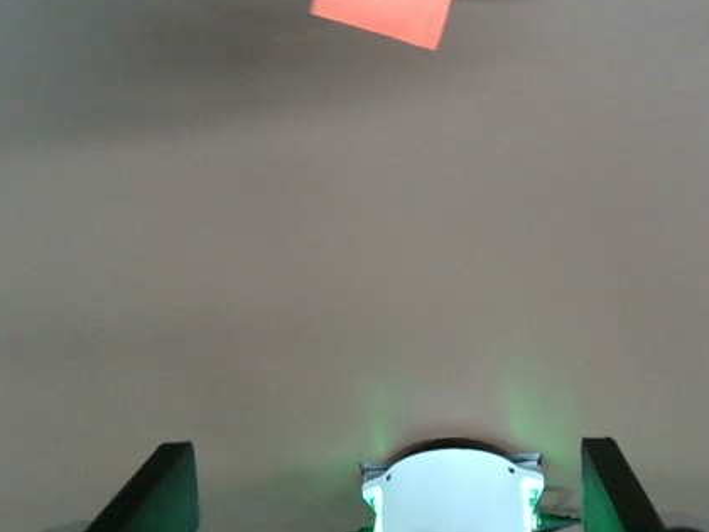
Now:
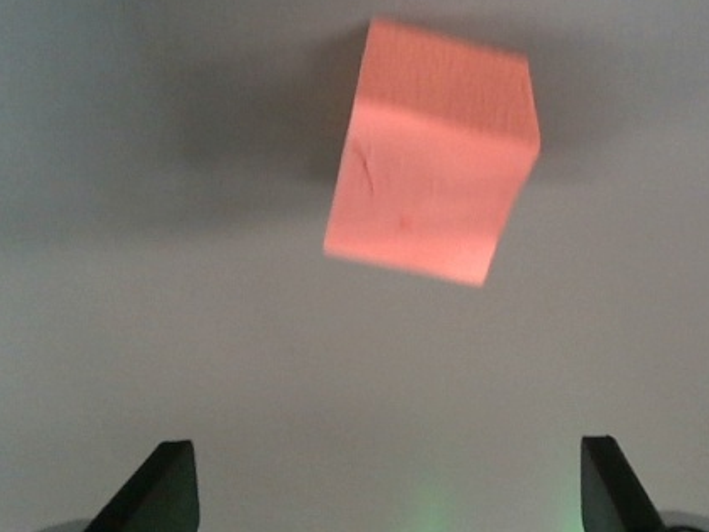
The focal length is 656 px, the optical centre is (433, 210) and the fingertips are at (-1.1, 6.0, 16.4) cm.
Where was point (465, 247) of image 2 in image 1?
[423, 10]
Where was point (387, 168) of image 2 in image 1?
out of view
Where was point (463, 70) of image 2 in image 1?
out of view
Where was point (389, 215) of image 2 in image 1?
out of view
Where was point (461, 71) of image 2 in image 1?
out of view
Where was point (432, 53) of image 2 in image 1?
out of view
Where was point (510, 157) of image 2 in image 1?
out of view
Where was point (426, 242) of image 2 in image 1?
[393, 4]
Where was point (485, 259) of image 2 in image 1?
[439, 21]
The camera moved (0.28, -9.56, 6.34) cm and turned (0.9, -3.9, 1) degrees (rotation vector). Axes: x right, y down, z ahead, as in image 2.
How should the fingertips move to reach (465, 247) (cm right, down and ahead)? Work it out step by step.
Same point in image 1: (423, 10)
Lens distortion: small
With the camera's turn undone = (423, 10) rotated by (-0.9, 3.9, -1) degrees = (464, 21)
Disparity in y = 21 − 247 = -226 px
Pixels from centre = 21 − 210 = -189 px
Depth = (focal length × move down − pixels from centre × move ahead) ÷ disparity = (656 × (-9.56) − (-189) × 6.34) ÷ (-226) = (-6271.36 − (-1198.26)) ÷ (-226) = -5073.1 ÷ (-226) = 22.4 cm
Right of the camera = (x − centre x) × depth ÷ focal length = (465 − 433) × 22.4 ÷ 656 = 1.1 cm
Down from the camera = (y − centre y) × depth ÷ focal length = (247 − 210) × 22.4 ÷ 656 = 1.3 cm
From the fingertips = (right, down, depth) − fingertips = (1.1, 1.3, 22.4) − (-1.1, 6.0, 16.4) = (2.2, -4.7, 6.0) cm
Between the fingers? no
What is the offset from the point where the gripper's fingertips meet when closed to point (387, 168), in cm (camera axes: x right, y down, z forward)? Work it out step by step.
Same point in image 1: out of view, so can't triangulate
Depth ≈ 20.8 cm
Right of the camera = (x − centre x) × depth ÷ focal length = (387 − 433) × 20.8 ÷ 656 = -1.5 cm
Down from the camera = (y − centre y) × depth ÷ focal length = (168 − 210) × 20.8 ÷ 656 = -1.3 cm
From the fingertips = (right, down, depth) − fingertips = (-1.5, -1.3, 20.8) − (-1.1, 6.0, 16.4) = (-0.4, -7.3, 4.4) cm
Between the fingers? no
